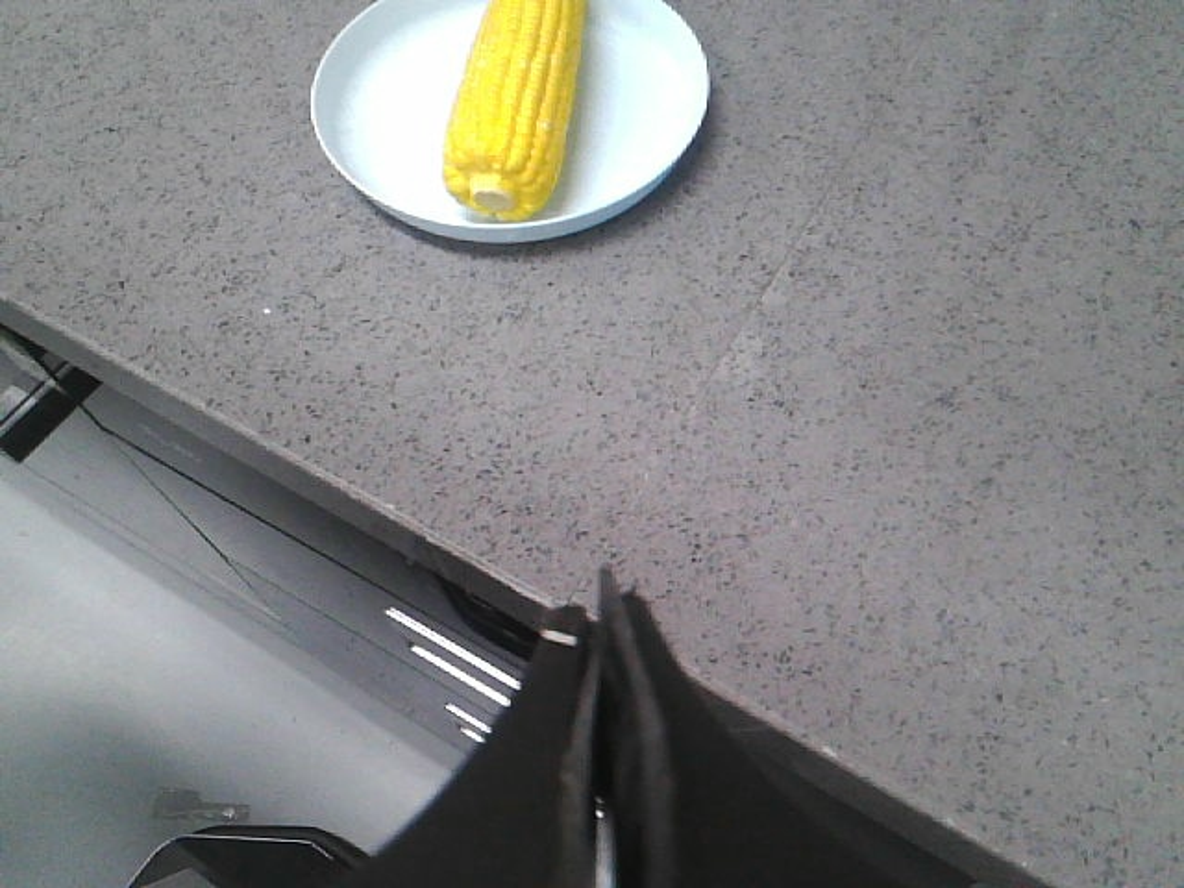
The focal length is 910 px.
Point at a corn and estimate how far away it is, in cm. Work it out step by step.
Location: (511, 111)
Edge pixels: (458, 95), (569, 114)
Size in pixels = √((569 − 458)² + (114 − 95)²) = 113 px
Real size ≈ 4.8 cm
Distance from the camera = focal length × real size ÷ size in pixels = 910 × 4.8 ÷ 113 = 38.7 cm
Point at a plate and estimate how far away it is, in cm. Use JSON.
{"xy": [389, 74], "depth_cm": 45.3}
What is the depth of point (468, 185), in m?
0.382
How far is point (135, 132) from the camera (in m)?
0.443
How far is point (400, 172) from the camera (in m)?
0.418
